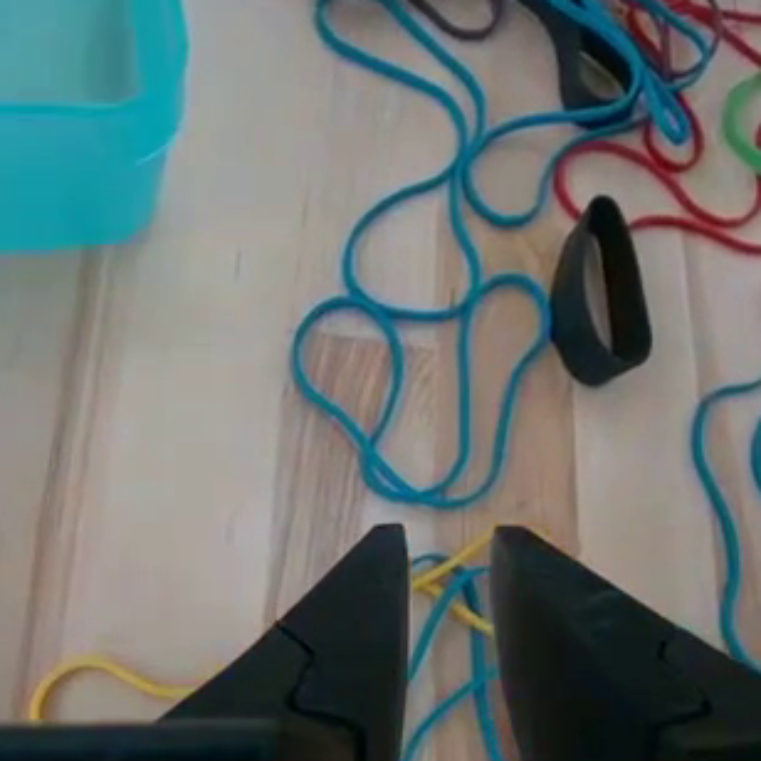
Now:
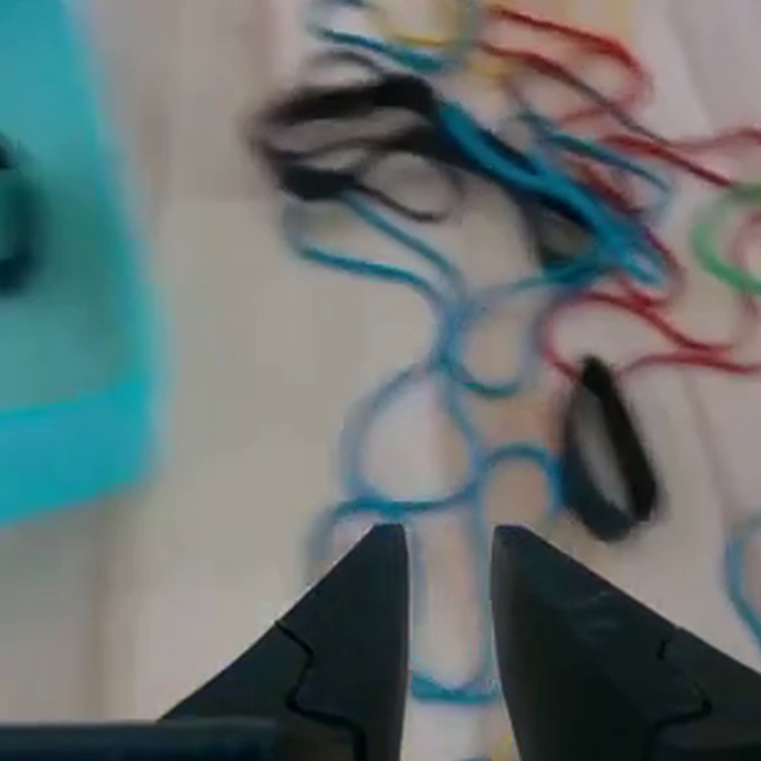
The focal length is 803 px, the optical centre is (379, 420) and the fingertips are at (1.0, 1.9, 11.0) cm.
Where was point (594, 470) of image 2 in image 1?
[587, 315]
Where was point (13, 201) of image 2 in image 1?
out of view
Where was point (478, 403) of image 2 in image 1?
[482, 229]
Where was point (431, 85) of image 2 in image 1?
out of view
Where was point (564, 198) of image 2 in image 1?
[608, 40]
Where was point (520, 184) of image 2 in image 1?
[567, 14]
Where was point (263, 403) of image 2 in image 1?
[268, 187]
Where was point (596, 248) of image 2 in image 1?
[628, 99]
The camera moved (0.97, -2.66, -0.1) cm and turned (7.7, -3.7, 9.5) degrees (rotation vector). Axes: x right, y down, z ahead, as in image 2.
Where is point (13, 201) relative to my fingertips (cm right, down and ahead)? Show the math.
Match in image 1: out of view, so can't triangulate
Estimated depth ≈ 26.1 cm
Right of the camera = (x - centre x) × depth / focal length = (13 - 379) × 26.1 / 803 = -11.9 cm
Down from the camera = (y - centre y) × depth / focal length = (201 - 420) × 26.1 / 803 = -7.1 cm
From the fingertips = (right, down, depth) - fingertips = (-11.9, -7.1, 26.1) - (1.0, 1.9, 11.0) = (-12.9, -9.0, 15.1) cm
Between the fingers? no
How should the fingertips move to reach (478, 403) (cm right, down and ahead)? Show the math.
Match in image 1: (482, 229)
Lens distortion: small
Without the rotation = (482, 229) rotated by (-7.7, 3.7, -9.5) degrees = (508, 320)
Parallax in y = 320 - 403 = -83 px
Pixels from centre = 320 - 420 = -100 px
Depth = (focal length × move down - pixels from centre × move ahead) / parallax = (803 × (-2.66) - (-100) × (-0.1)) / (-83) = (-2135.98 - 10) / (-83) = -2145.98 / (-83) = 25.9 cm
Right of the camera = (x - centre x) × depth / focal length = (478 - 379) × 25.9 / 803 = 3.2 cm
Down from the camera = (y - centre y) × depth / focal length = (403 - 420) × 25.9 / 803 = -0.5 cm
From the fingertips = (right, down, depth) - fingertips = (3.2, -0.5, 25.9) - (1.0, 1.9, 11.0) = (2.2, -2.4, 14.9) cm
Between the fingers? no
